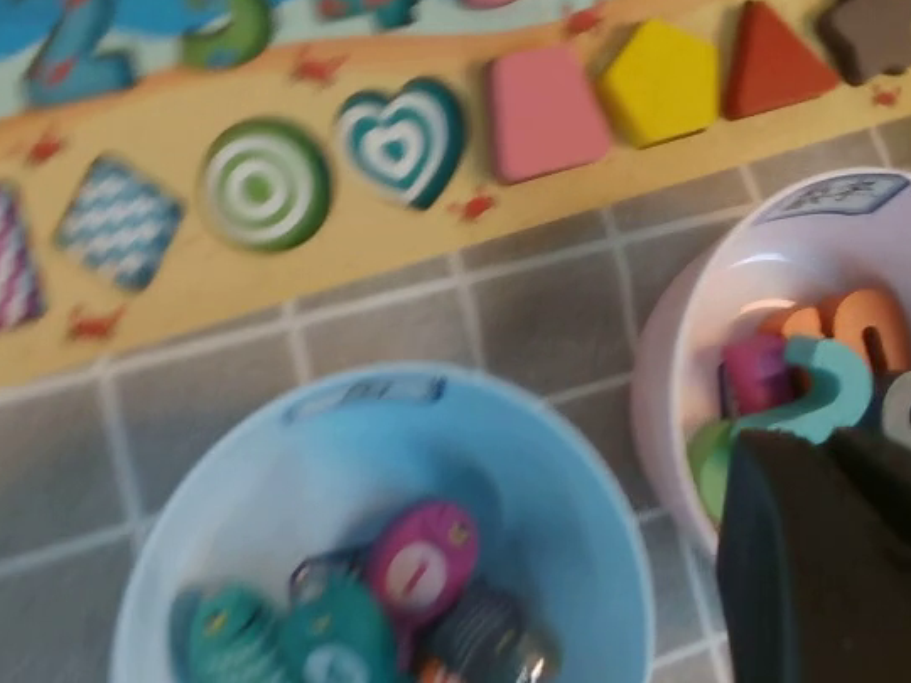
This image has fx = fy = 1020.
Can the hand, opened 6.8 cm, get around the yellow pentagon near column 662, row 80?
yes
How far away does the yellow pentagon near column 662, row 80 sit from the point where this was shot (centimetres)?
28.5
